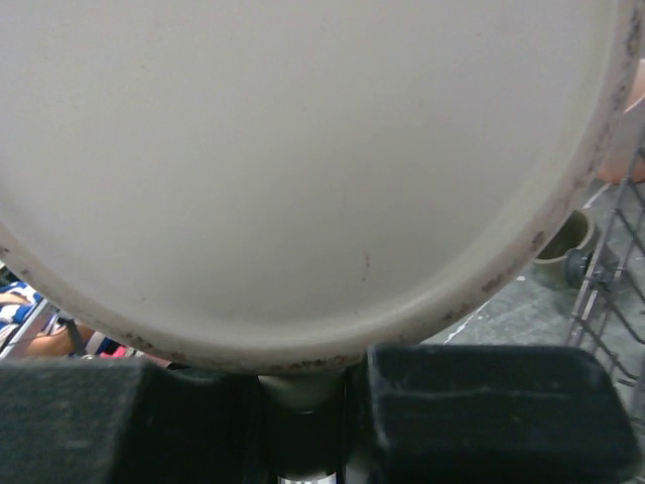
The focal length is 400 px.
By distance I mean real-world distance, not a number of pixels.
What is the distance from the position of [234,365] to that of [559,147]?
6.2 centimetres

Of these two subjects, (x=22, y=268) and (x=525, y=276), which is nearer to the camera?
(x=22, y=268)

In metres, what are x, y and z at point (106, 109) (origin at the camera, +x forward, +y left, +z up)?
(0.064, 0.037, 0.021)

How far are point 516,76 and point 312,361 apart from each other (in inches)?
2.19

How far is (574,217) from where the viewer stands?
14.50 inches

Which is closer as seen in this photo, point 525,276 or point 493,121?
point 493,121

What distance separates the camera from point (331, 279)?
0.063 meters

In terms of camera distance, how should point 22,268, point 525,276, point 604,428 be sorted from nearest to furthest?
point 604,428 < point 22,268 < point 525,276

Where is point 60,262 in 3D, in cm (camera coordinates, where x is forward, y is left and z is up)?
(6.1, 4.2, -0.4)

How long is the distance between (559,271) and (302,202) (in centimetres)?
36.1

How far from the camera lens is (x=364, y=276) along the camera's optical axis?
6.3cm

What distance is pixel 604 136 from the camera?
6.2cm

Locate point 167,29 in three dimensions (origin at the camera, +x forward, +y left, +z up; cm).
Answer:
(6.5, 2.7, 3.4)

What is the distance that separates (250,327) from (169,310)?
0.013m

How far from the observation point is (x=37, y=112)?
0.063 metres

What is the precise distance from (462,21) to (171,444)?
70mm

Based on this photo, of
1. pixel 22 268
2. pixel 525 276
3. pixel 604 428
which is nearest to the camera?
pixel 604 428

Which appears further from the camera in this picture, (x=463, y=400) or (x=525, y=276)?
(x=525, y=276)

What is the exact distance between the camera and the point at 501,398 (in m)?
0.036

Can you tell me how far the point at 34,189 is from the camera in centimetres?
6.3

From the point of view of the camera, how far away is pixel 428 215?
0.063 metres

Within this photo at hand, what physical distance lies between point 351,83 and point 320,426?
6.3 centimetres

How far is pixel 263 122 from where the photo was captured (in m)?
0.063
